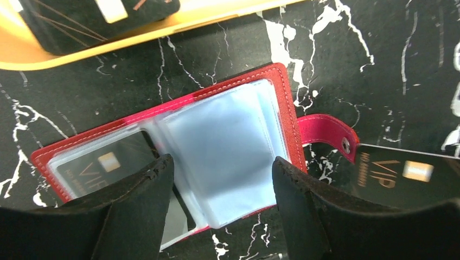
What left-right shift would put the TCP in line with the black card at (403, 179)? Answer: 0.090 m to the right
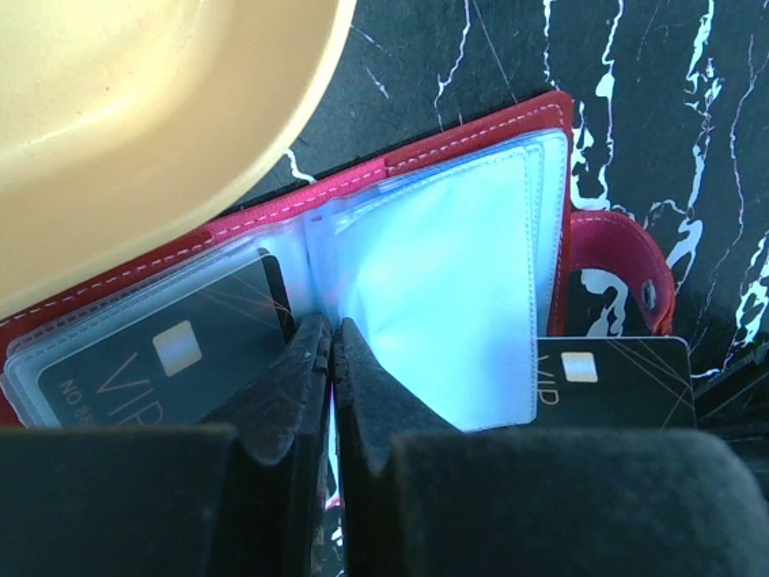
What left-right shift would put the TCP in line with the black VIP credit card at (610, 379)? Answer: 0.079 m to the right
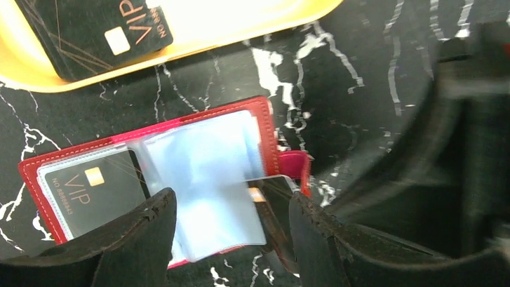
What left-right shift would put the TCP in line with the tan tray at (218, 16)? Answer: 0.008 m to the left
